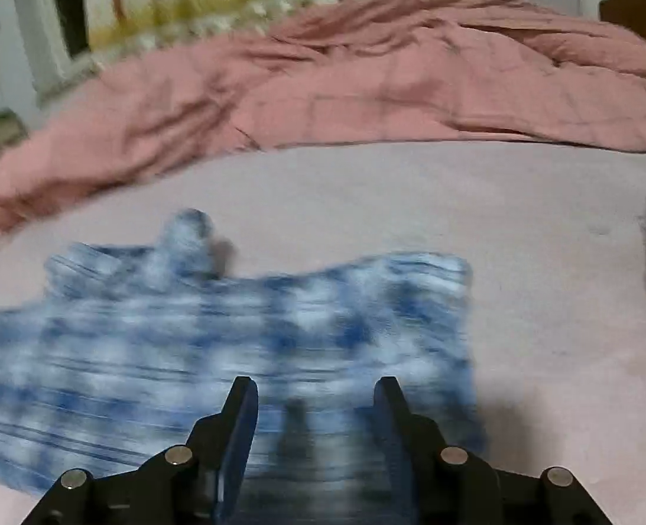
- The spot at pixel (474, 219) or the spot at pixel (165, 104): which one is farther away from the camera?
- The spot at pixel (165, 104)
- Order the spot at pixel (249, 170) and the spot at pixel (390, 287) by distance to the camera: which is closest?
- The spot at pixel (390, 287)
- Report the depth value at the spot at pixel (409, 301).
- 188 mm
- Estimate the distance from the camera to the spot at pixel (377, 260).
- 207 mm
